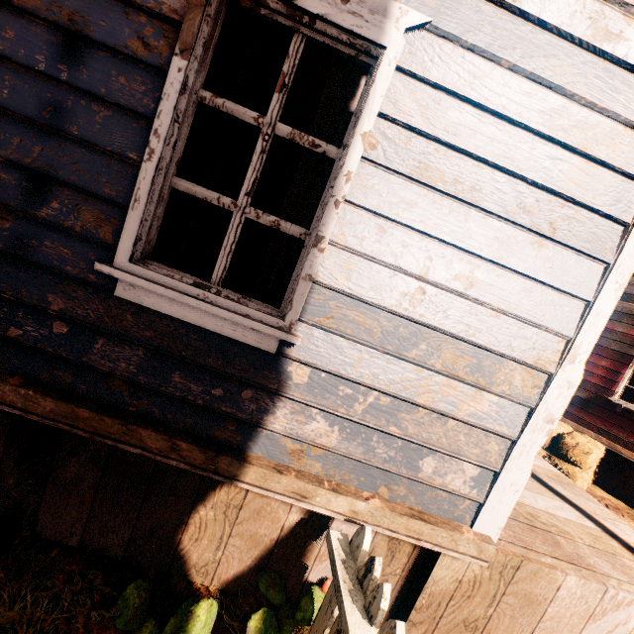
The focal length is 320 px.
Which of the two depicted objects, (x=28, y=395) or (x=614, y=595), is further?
(x=614, y=595)

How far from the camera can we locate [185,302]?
1.54 meters

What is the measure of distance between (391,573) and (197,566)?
4.12 feet

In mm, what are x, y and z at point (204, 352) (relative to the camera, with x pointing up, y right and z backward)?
(-187, -597, -1684)

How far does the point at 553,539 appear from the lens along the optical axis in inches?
87.1

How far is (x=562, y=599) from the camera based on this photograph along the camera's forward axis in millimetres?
1995

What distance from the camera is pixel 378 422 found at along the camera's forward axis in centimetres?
177

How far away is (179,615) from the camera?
5.43 feet

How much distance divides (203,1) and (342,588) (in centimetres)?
268

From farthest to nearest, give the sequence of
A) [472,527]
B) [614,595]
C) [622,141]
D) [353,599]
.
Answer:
[614,595] > [472,527] > [622,141] > [353,599]

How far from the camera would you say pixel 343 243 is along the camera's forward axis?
5.27 ft

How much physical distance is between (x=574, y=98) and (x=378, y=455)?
2072mm

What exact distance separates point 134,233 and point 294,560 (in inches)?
85.2

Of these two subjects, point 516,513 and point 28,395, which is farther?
point 516,513

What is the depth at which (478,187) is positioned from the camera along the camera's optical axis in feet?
5.21

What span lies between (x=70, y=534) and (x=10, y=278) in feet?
5.19

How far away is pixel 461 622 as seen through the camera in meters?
2.00

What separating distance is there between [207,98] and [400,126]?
94 cm

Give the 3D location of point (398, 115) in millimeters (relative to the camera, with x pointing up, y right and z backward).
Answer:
(966, 392, -1519)

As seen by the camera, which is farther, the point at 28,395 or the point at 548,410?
the point at 548,410

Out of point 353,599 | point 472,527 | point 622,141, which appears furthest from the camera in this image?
point 472,527

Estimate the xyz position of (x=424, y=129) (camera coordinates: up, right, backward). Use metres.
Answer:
(0.91, 0.52, -1.53)

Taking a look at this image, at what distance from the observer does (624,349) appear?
23.0ft
